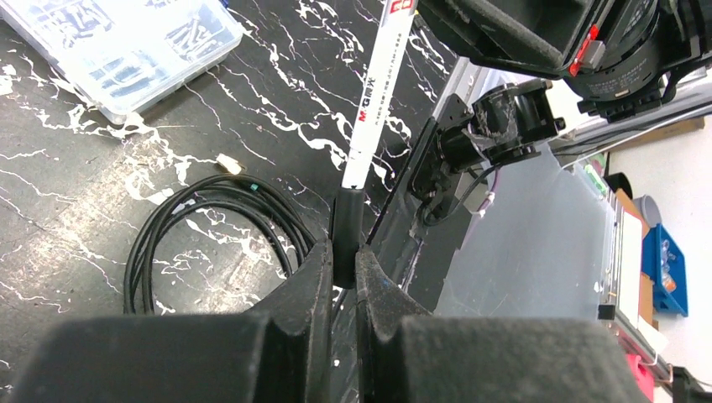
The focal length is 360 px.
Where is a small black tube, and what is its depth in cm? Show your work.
Location: (347, 214)
Opposite edges: (340, 286), (350, 189)
Size in the image = √((350 - 340)² + (286 - 189)²) = 98 px
Physical size ≈ 3.6 cm
Distance from the camera = focal length × physical size / size in the image = 360 × 3.6 / 98 = 13.2 cm
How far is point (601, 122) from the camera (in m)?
0.625
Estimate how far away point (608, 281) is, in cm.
73.1
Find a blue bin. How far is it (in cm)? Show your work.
Location: (668, 301)
Opposite edges: (659, 224), (667, 312)
Size in the image = √((667 - 659)² + (312 - 224)²) = 88 px
Physical size ≈ 45.6 cm
Distance from the camera = focal length × physical size / size in the image = 360 × 45.6 / 88 = 186.5 cm
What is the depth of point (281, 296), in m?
0.088
